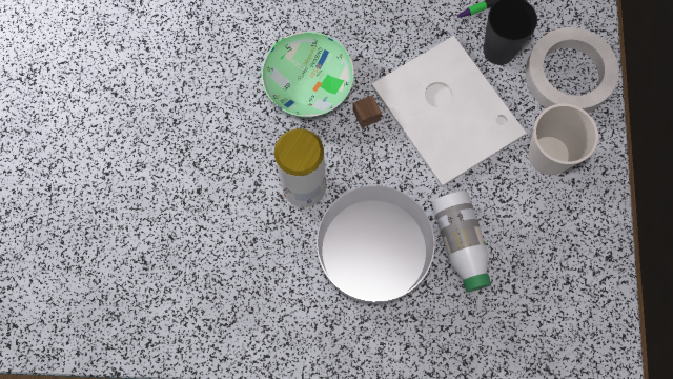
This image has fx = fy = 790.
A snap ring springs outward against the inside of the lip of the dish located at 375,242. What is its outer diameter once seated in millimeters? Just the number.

131

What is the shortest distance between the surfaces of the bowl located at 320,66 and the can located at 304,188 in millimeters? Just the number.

52

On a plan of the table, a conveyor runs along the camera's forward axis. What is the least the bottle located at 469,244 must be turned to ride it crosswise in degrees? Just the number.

75

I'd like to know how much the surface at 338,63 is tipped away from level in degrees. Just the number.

44

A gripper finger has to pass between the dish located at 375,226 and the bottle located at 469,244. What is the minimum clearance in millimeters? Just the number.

14

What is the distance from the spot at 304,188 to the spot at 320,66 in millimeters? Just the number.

200

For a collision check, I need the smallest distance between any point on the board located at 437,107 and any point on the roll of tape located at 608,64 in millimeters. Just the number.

39

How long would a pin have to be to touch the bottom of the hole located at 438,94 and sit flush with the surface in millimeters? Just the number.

7

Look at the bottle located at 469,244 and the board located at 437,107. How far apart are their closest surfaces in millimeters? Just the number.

21

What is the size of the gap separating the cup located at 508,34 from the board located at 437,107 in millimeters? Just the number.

19

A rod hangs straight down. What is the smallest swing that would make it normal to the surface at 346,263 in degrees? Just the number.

0

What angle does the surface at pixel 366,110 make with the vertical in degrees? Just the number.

90

